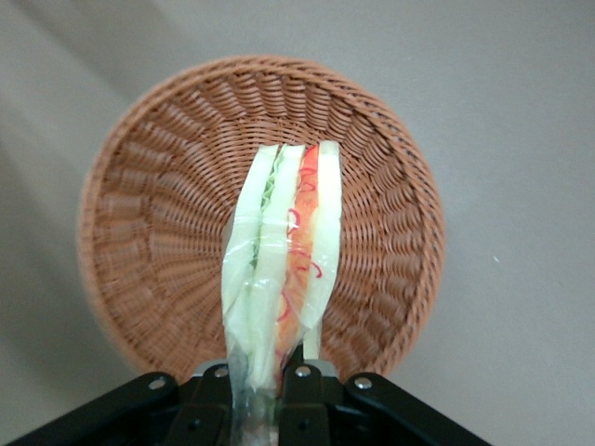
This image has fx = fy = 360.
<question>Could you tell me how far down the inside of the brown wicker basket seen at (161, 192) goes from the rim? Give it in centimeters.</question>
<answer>Approx. 4.5 cm.</answer>
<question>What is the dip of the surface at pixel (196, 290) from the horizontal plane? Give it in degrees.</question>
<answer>Approx. 3 degrees.</answer>
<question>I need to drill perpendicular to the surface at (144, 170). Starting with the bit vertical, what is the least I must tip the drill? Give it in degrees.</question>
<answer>Approx. 57 degrees.</answer>
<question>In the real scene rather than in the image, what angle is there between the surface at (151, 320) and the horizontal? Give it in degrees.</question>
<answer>Approx. 55 degrees.</answer>
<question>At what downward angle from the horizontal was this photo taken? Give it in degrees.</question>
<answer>Approx. 83 degrees.</answer>
